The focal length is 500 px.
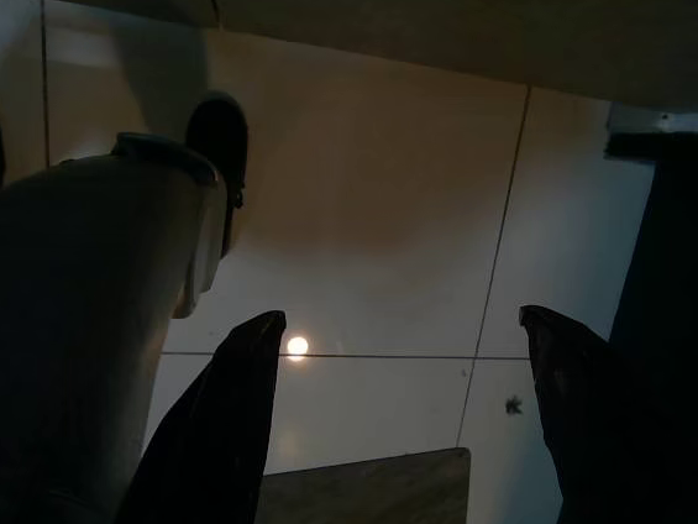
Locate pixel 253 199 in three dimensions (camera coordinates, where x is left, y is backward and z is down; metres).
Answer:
(0.109, -0.580, -0.073)

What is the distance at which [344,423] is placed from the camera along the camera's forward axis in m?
0.704

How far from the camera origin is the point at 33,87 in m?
0.511

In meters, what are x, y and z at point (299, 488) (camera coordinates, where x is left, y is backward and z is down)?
(0.069, -0.714, 0.321)

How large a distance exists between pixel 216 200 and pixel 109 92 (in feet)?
1.022

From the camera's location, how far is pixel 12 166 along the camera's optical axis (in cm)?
52.6

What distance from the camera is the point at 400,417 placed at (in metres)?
0.720

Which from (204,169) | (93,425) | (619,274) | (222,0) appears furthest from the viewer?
(619,274)

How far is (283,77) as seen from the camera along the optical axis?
546mm

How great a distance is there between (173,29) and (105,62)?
7.7 cm

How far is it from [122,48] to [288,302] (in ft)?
1.096

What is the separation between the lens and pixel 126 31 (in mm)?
510

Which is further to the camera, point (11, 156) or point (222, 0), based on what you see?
point (11, 156)

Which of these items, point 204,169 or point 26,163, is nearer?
point 204,169

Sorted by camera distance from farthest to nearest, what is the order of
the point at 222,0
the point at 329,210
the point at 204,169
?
the point at 329,210 > the point at 222,0 > the point at 204,169

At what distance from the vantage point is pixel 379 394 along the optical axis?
704 millimetres

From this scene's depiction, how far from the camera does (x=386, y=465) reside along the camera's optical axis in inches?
28.90

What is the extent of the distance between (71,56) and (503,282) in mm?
580

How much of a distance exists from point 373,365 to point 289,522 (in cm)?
26.1

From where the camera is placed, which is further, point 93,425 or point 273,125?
point 273,125

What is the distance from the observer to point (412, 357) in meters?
0.699

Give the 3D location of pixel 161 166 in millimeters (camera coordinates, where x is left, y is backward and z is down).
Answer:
(89, -238, -46)

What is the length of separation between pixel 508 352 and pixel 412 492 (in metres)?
0.257
